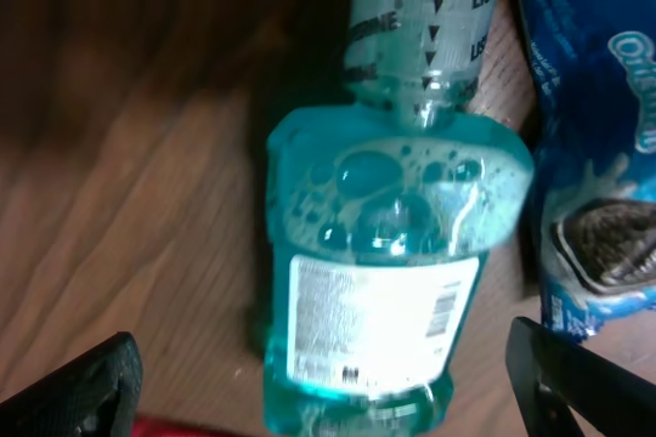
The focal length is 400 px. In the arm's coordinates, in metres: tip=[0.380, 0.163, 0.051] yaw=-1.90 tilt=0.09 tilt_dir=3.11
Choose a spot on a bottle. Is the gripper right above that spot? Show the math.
Bottle: pixel (378, 244)
Spot straight below the gripper: (311, 289)
Gap right in the picture ~ 0.018 m
Gap up in the picture ~ 0.018 m
Picture right, in the arm's axes = (cos(yaw), sin(yaw)) = (cos(-1.90), sin(-1.90)) = (-0.323, -0.946)
Picture up, in the arm's axes = (-sin(yaw), cos(yaw)) = (0.946, -0.323)
Move = gap right * picture right + gap up * picture up = 0.018 * (-0.323, -0.946) + 0.018 * (0.946, -0.323) = (0.011, -0.023) m
New position = tip + move = (0.380, 0.163) + (0.011, -0.023) = (0.391, 0.140) m
Distance to move = sqrt(0.011**2 + (-0.023)**2) = 0.025 m
Lined up (within 0.02 m)? 0.025 >= 0.02, so no
